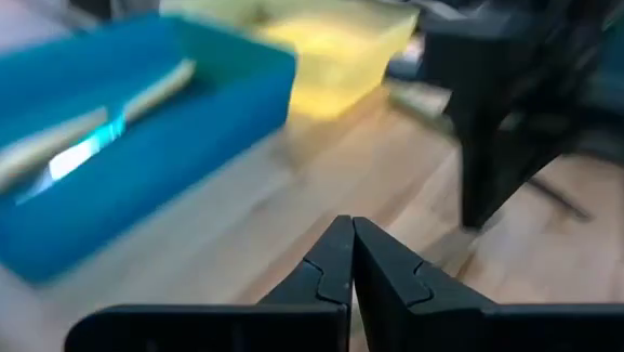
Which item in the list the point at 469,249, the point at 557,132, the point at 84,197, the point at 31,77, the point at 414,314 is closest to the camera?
the point at 414,314

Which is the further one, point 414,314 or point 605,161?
point 605,161

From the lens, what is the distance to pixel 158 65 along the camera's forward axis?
0.40 m

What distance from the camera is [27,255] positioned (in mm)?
192

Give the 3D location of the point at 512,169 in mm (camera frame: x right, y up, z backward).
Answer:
(115, 4, -198)

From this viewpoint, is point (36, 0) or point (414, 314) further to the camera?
point (36, 0)

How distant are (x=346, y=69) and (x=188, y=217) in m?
0.19

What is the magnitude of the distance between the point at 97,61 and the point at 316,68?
0.22 m

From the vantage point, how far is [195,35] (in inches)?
14.83

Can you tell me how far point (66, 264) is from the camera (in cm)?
21.4

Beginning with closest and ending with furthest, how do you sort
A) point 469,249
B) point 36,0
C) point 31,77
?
point 469,249, point 31,77, point 36,0

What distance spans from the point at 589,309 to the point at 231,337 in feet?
0.12

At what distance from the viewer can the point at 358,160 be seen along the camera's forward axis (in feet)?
0.99

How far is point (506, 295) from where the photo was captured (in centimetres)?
21.0

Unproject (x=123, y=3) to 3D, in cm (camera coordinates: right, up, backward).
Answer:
(-161.3, 147.5, -300.7)

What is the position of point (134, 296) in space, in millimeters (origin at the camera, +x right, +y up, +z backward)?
(-100, -68, -200)

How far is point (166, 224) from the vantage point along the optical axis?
0.24 m

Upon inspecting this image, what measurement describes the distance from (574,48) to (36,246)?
0.30m

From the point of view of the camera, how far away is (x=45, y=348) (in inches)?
6.99

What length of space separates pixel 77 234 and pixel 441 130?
30.9cm

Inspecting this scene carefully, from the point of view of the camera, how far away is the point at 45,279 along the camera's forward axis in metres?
0.21

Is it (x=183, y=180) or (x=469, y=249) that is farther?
(x=183, y=180)

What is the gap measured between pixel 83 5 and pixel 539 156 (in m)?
3.87
